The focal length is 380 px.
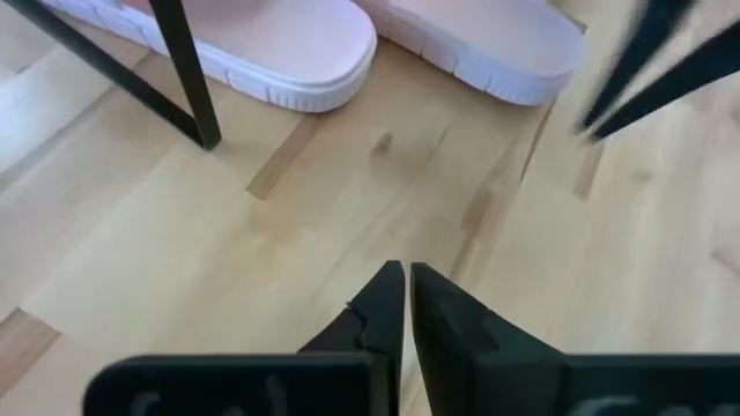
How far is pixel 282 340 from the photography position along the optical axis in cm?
17.6

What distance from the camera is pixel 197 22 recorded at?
0.200 metres

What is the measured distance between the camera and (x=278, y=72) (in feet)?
0.646

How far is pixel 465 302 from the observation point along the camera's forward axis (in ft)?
0.256

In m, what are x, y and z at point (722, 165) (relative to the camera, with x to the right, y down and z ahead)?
(0.257, -0.034, 0.272)

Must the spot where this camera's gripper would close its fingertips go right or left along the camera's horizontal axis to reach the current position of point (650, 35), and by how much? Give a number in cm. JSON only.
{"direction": "right", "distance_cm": 9.4}

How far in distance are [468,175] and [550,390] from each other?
0.198 m

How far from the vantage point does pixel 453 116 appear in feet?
0.793

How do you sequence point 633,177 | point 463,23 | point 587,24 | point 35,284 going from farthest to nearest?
point 587,24
point 633,177
point 463,23
point 35,284

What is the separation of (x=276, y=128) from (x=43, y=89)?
0.121 metres

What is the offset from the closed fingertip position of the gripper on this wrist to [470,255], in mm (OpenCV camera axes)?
(44, 6, 100)

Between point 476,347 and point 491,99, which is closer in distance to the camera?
point 476,347

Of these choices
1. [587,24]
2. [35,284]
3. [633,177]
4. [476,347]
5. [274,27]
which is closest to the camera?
[476,347]

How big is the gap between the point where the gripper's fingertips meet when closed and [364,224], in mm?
96

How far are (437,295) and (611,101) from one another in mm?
129

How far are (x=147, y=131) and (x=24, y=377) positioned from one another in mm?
122

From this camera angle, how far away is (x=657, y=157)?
0.863 ft

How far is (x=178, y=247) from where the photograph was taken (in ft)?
0.594

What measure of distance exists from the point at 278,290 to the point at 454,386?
0.434 feet

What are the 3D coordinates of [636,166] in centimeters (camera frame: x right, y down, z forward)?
(18.2, -3.1, 25.6)

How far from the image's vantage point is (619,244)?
0.231 metres

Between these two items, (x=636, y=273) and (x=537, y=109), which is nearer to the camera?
(x=636, y=273)

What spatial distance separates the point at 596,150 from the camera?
0.254m

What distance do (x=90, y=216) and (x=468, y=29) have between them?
0.755ft

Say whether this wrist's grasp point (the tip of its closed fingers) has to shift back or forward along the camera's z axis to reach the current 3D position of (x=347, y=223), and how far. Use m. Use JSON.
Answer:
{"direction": "forward", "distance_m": 0.093}

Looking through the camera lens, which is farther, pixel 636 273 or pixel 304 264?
pixel 636 273

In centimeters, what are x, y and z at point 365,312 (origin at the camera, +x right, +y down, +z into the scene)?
(-0.1, 1.9, 7.2)
